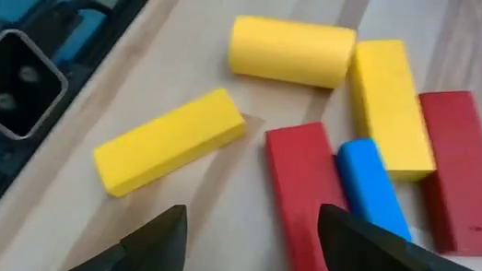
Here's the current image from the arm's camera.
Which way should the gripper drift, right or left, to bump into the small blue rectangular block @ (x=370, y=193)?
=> right
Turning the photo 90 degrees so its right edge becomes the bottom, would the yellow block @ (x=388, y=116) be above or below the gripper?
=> below
